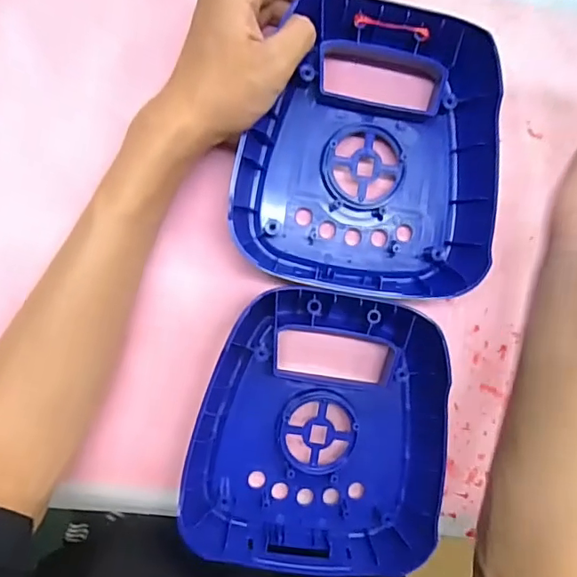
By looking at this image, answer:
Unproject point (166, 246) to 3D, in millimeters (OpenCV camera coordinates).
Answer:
(-79, -27, 341)

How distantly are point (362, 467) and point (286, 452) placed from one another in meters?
0.061

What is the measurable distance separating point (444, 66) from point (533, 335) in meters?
0.181

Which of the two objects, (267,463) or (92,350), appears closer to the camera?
(92,350)

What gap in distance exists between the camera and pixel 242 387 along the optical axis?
352 millimetres

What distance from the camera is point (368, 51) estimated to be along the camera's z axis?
0.342m

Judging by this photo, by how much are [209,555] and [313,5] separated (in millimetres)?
340

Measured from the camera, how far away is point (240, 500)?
35.0 cm

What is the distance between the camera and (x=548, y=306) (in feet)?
0.945

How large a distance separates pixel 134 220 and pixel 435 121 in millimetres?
210

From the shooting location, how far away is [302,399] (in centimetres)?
35.5

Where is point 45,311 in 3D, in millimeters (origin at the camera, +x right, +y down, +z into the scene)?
(-131, 13, 284)

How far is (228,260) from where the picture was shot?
0.350 metres

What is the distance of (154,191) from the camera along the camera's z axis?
0.971ft

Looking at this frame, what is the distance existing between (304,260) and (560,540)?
0.223 metres

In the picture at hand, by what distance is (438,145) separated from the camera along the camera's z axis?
1.184 feet

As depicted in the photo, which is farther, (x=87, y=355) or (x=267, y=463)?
(x=267, y=463)

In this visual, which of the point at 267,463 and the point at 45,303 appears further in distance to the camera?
the point at 267,463

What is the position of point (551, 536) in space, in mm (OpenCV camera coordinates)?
(149, 140, 291)

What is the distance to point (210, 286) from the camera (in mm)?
349

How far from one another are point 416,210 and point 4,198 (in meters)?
0.265
